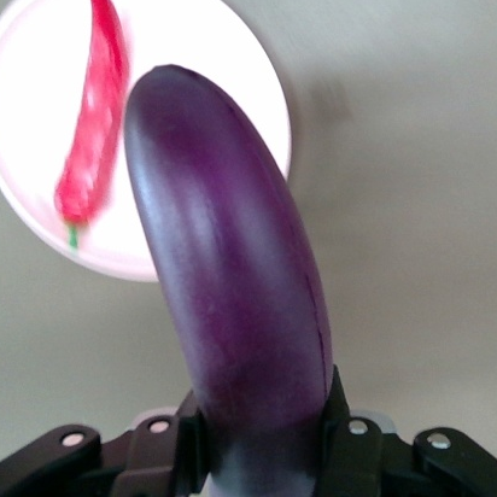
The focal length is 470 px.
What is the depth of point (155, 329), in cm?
37.2
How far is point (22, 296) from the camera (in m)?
0.36
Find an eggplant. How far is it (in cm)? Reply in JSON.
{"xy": [229, 281], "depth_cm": 9.5}
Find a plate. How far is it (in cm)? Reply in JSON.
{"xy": [23, 62], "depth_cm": 29.3}
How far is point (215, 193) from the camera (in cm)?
9.2
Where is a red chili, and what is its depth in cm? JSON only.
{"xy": [89, 123], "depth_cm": 29.7}
